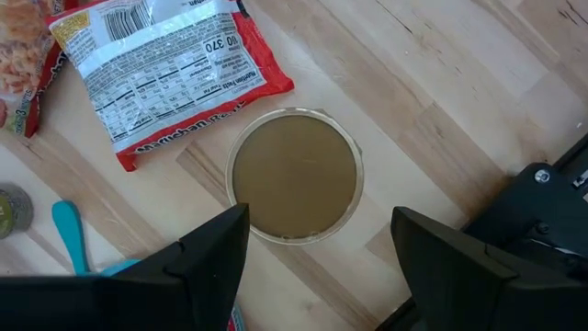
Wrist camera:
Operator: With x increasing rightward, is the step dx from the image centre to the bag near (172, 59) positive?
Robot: no
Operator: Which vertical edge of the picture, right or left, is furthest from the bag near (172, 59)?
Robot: right
